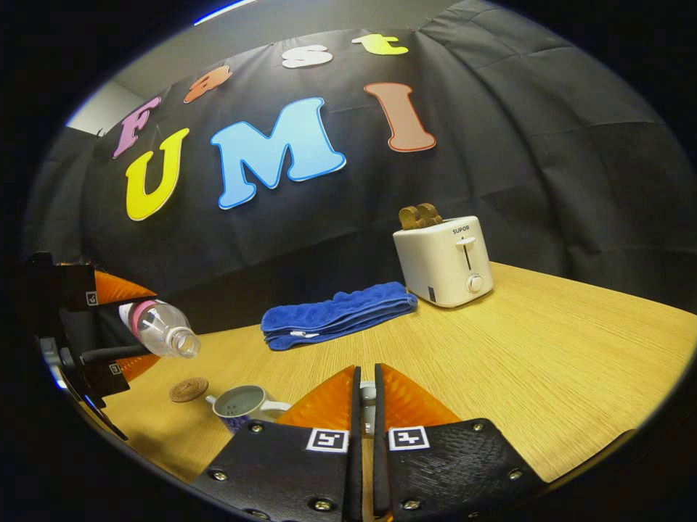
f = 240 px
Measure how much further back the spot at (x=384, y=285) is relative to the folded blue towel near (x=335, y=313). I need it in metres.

0.111 m.

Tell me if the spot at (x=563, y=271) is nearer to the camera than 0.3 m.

No.

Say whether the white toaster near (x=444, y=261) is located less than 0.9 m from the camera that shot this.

Yes.

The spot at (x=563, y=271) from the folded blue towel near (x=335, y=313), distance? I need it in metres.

0.672 m.

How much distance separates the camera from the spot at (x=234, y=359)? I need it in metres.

0.390 m.

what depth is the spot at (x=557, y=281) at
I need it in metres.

0.298 m.

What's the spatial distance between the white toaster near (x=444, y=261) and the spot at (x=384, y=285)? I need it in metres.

0.229 m.

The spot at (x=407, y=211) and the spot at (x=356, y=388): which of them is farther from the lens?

The spot at (x=407, y=211).

